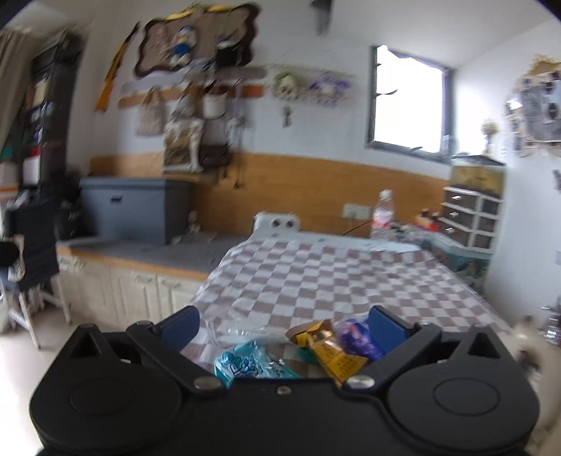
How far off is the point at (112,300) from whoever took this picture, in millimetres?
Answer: Estimated at 1286 millimetres.
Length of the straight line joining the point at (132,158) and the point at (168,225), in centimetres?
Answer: 73.6 centimetres
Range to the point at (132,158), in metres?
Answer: Around 1.618 metres.
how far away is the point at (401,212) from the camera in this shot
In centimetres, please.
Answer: I'd estimate 158.6 centimetres.
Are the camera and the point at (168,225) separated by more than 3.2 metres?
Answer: No
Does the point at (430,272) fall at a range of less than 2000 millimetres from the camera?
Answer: Yes
